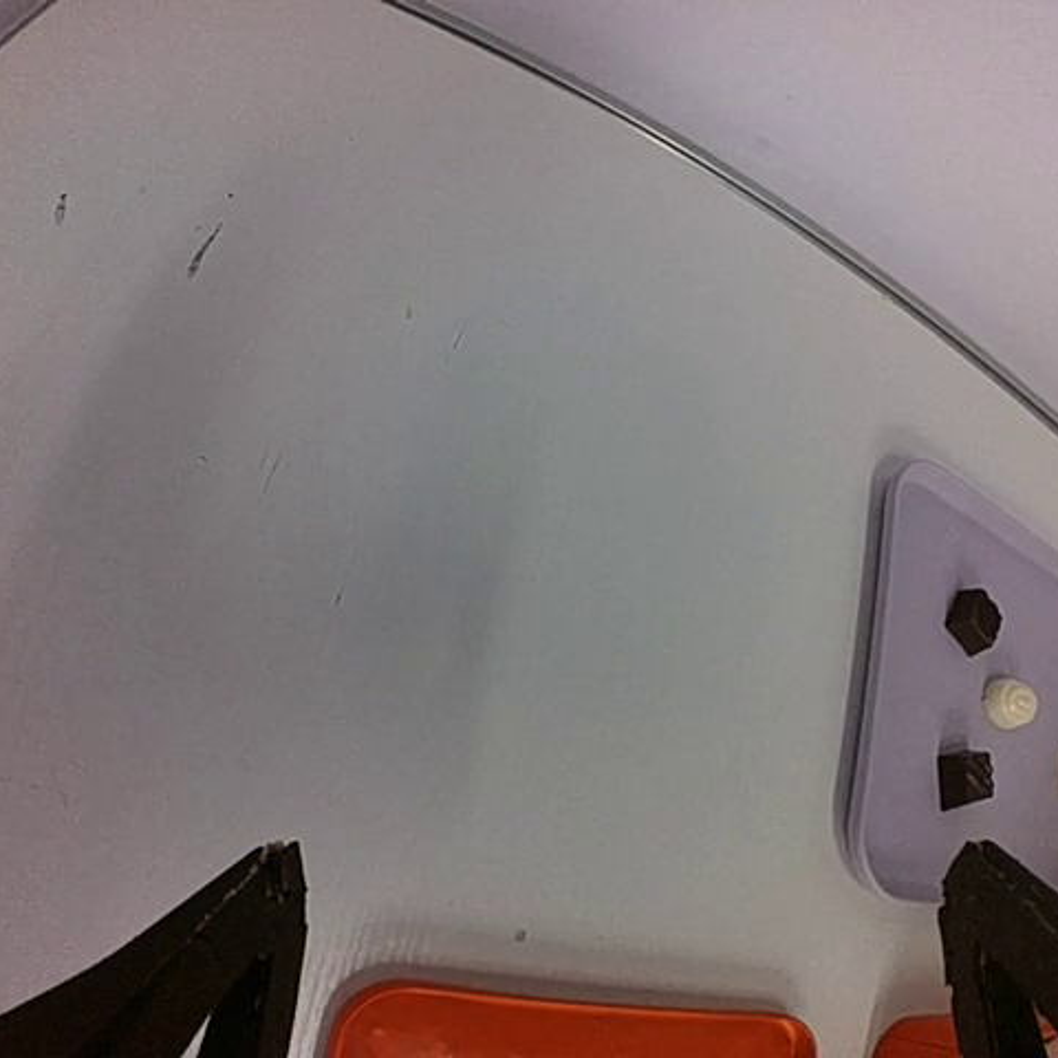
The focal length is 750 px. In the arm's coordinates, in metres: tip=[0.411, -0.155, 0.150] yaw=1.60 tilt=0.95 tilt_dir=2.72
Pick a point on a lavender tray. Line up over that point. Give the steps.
Lavender tray: at (1043, 620)
Where the gripper would land: (382, 840)
Error right in the image ≈ 0.367 m
Error up in the image ≈ 0.107 m
Image right, in the arm's axes = (cos(yaw), sin(yaw)) = (cos(1.60), sin(1.60)) = (-0.029, 1.000)
Image up, in the arm's axes = (-sin(yaw), cos(yaw)) = (-1.000, -0.029)
Move = error right · image right + error up · image up = 0.367 · (-0.029, 1.000) + 0.107 · (-1.000, -0.029) = (-0.118, 0.364) m
Target = tip + move = (0.411, -0.155) + (-0.118, 0.364) = (0.293, 0.209) m
Distance to move = √((-0.118)² + 0.364²) = 0.383 m
Lined up before moving (within 0.02 m)? 0.383 ≥ 0.02, so no
